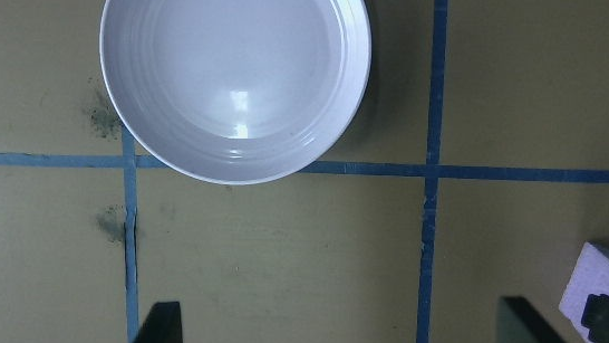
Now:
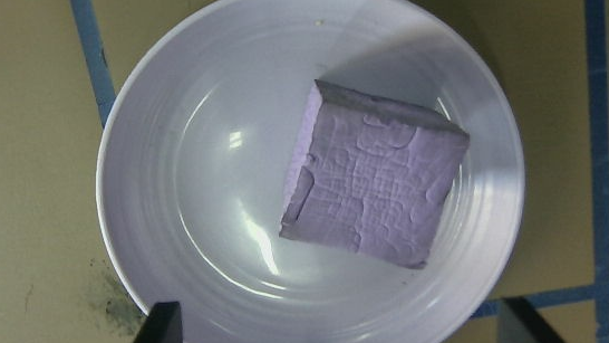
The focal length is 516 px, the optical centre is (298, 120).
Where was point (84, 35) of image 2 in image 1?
out of view
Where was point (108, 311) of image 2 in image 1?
[93, 117]
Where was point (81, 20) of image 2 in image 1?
out of view
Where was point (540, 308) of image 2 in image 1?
[385, 176]
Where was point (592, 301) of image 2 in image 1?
[423, 178]
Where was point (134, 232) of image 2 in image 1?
[120, 54]
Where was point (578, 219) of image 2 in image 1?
[418, 114]
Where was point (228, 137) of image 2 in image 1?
[193, 8]
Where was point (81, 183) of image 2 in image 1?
[95, 24]
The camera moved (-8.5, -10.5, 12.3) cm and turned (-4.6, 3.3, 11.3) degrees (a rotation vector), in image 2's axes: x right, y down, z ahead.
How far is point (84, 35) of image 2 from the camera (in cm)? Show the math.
Same point in image 1: out of view, so can't triangulate
Depth ~ 24.9 cm
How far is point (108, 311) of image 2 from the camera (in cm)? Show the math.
Same point in image 1: (93, 117)
Lens distortion: small
Corrected for the turn = (93, 117) rotated by (4.6, -3.3, -11.3) degrees = (57, 119)
Shift in y = 119 - 311 = -192 px
Pixels from centre = 119 - 120 = -1 px
Depth = (focal length * move down - pixels from centre * move ahead) / shift = (516 * (-10.5) - (-1) * 12.3) / (-192) = (-5418 - (-12.3)) / (-192) = -5405.7 / (-192) = 28.2 cm
